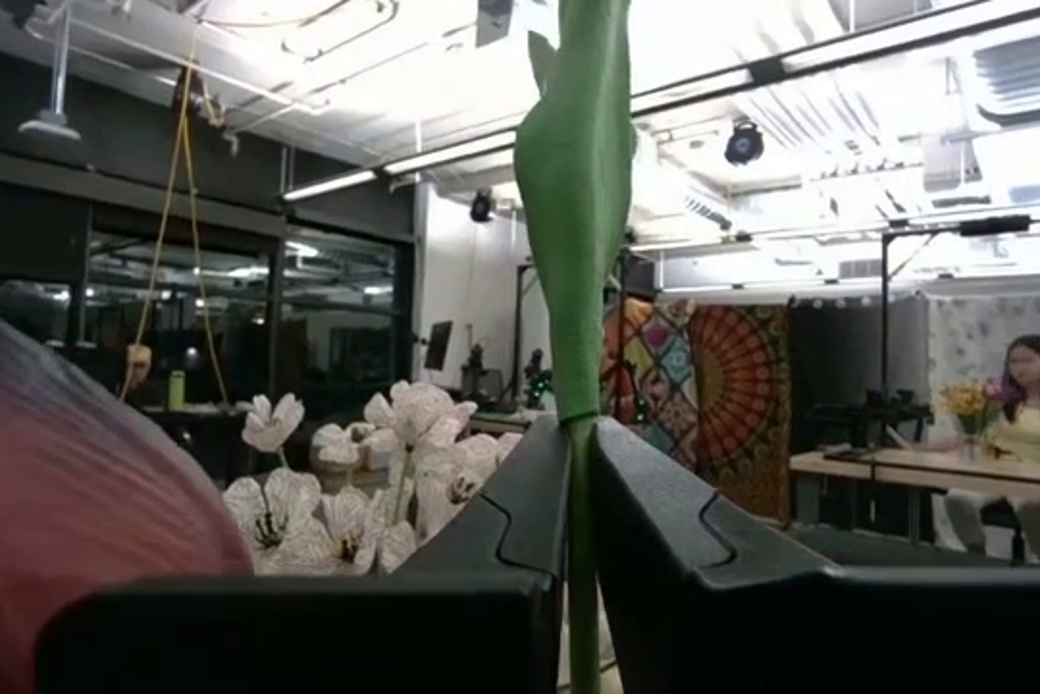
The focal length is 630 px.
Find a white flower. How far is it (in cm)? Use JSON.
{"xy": [268, 434], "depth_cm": 26.1}
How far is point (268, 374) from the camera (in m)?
4.538
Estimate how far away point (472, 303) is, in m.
4.896
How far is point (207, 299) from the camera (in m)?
4.305
